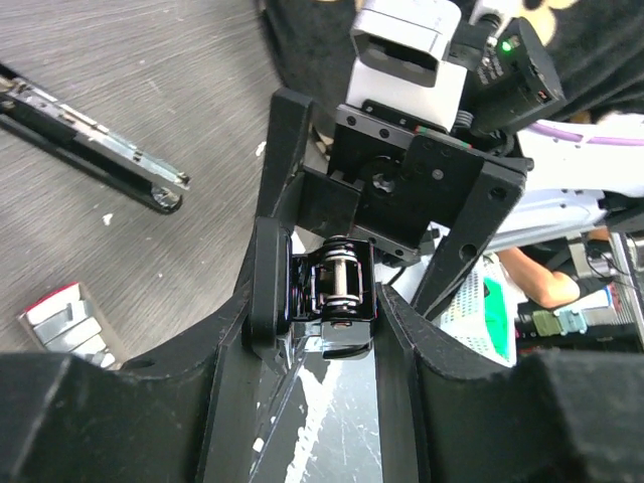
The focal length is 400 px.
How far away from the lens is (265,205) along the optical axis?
223mm

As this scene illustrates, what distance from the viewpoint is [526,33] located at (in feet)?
0.75

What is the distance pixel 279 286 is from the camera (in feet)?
0.35

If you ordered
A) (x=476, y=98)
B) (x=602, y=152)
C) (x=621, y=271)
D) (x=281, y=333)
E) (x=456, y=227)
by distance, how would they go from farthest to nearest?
1. (x=621, y=271)
2. (x=602, y=152)
3. (x=476, y=98)
4. (x=456, y=227)
5. (x=281, y=333)

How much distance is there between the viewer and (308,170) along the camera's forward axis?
24.3cm

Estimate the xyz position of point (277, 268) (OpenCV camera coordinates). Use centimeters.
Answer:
(-1.2, 0.7, 10.6)

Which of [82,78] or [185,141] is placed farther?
[185,141]

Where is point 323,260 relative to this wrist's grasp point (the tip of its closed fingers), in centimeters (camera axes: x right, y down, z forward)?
(0.3, -1.2, -3.0)

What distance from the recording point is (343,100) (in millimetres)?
551

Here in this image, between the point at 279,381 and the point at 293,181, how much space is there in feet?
0.90

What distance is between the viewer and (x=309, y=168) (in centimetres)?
24.5

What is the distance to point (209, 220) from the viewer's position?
1.327 ft

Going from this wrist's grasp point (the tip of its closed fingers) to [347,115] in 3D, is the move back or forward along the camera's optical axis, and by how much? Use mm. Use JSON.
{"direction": "forward", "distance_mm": 66}

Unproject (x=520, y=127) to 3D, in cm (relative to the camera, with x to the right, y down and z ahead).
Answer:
(13.2, -7.7, 26.0)

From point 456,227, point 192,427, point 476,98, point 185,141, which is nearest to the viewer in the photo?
point 192,427

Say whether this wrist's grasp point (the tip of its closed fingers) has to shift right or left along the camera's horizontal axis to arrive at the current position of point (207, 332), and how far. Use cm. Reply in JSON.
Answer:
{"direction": "left", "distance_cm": 2.4}

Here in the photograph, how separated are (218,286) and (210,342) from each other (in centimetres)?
31.8

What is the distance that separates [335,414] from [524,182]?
396 mm

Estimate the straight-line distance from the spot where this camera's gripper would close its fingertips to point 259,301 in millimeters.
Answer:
47

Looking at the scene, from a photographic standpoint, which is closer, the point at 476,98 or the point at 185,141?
the point at 476,98

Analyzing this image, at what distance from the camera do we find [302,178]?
241 millimetres

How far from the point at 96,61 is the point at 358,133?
0.872 ft

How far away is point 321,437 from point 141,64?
0.44 metres

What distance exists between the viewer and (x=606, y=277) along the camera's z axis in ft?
3.05

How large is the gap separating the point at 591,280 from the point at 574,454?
3.650 feet

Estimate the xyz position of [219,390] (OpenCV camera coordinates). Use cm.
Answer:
(-2.1, 3.0, 8.0)

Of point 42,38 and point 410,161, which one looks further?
point 42,38
